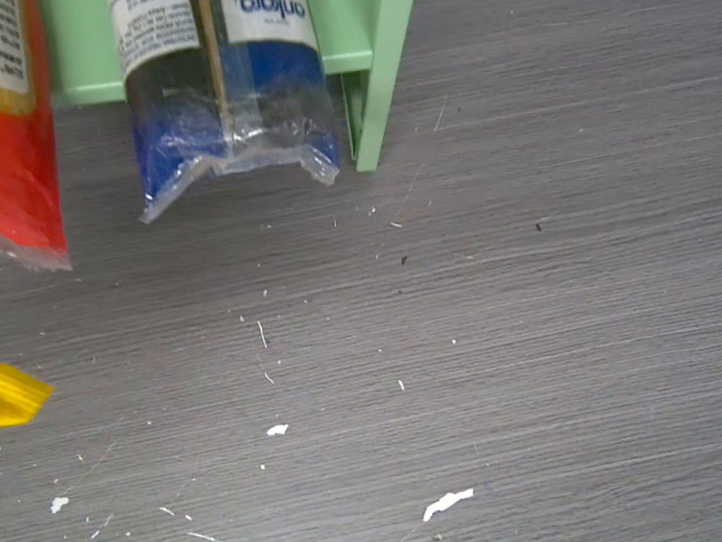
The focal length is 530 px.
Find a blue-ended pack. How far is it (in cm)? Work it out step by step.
Position in the image: (228, 98)
Opposite edges: (115, 33), (305, 0)
Size in pixels = √((305 - 115)² + (33 - 0)²) = 193 px
Actual size ≈ 7.3 cm
Distance from the camera = focal length · actual size / size in pixels = 530 · 7.3 / 193 = 20.0 cm
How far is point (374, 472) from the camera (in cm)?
32.2
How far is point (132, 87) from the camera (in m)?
0.194
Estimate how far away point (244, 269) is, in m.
0.339
